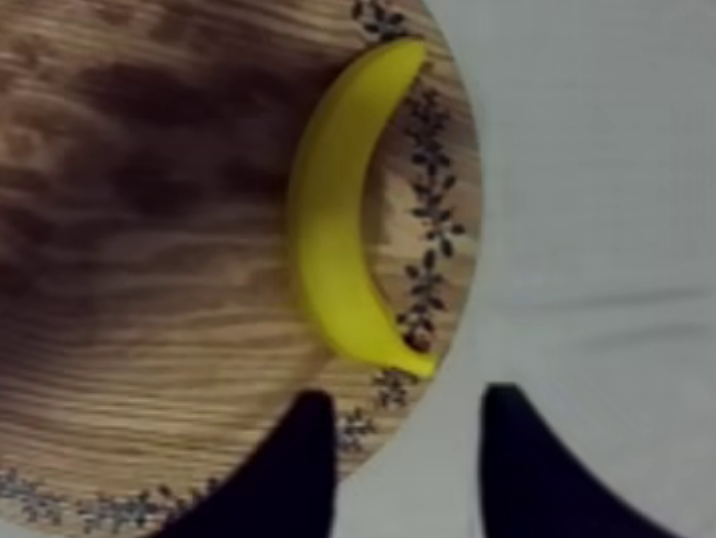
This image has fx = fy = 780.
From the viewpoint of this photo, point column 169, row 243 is 0.331 metres away.
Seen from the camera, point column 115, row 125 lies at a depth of 0.315 metres.
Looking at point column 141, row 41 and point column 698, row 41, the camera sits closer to point column 141, row 41.
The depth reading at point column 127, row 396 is 0.338 metres.
